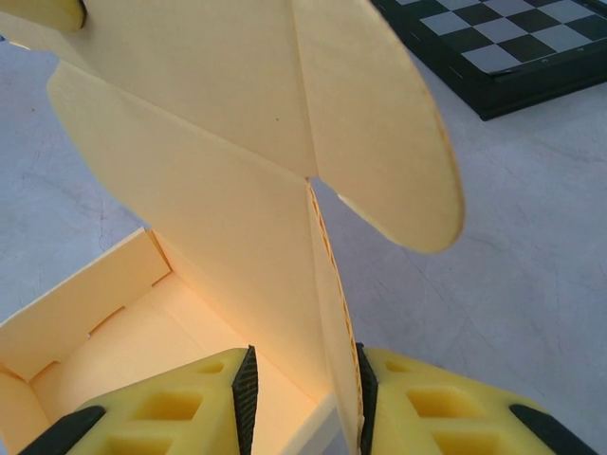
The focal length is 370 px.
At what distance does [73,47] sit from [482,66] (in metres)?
0.35

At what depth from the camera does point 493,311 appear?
0.25 metres

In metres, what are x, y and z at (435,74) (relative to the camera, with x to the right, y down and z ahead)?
(0.152, -0.172, 0.412)

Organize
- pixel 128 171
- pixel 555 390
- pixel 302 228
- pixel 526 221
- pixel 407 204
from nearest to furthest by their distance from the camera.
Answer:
pixel 407 204, pixel 302 228, pixel 128 171, pixel 555 390, pixel 526 221

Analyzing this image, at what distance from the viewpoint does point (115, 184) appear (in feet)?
0.64

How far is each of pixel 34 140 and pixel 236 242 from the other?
40.6 cm

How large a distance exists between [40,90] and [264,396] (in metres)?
0.48

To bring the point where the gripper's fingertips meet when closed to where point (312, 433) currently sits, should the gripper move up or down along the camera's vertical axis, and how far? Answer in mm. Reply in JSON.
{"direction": "down", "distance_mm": 41}

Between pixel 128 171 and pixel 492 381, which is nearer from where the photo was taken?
pixel 128 171

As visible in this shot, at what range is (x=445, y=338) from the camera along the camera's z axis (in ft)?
0.81

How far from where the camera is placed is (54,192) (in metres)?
0.36

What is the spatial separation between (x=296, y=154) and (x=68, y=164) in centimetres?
39.3

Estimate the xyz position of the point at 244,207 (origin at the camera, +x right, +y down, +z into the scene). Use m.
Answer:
(-0.015, -0.006, 0.105)

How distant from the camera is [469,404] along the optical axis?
0.07 metres

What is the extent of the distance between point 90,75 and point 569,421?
29.3cm

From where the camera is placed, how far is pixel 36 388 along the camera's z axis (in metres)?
0.23

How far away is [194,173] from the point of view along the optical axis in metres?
0.11

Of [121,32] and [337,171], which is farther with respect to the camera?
[121,32]

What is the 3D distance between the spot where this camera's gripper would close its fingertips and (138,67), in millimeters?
89

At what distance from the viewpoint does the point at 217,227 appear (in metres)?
0.13

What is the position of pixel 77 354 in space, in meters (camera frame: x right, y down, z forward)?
(-0.142, 0.080, 0.236)

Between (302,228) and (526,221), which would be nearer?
(302,228)

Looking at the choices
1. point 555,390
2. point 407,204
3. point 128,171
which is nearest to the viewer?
point 407,204

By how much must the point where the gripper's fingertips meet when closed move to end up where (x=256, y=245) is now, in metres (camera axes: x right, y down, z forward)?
(-0.015, -0.030, 0.024)

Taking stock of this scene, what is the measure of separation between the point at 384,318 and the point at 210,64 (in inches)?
8.69

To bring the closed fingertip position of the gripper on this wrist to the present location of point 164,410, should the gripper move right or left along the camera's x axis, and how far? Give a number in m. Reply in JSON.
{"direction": "left", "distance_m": 0.028}

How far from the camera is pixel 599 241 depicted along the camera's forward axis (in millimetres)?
278
